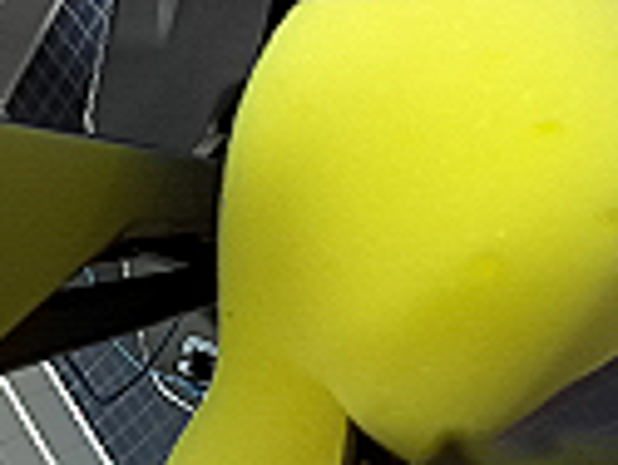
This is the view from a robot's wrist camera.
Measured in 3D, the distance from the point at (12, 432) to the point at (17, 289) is 110.3 cm.
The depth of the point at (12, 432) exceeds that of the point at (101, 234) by 82.1 cm.
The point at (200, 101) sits 48.1 cm from the camera.
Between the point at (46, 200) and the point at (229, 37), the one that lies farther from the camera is the point at (229, 37).
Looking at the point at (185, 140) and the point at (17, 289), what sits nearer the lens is the point at (17, 289).
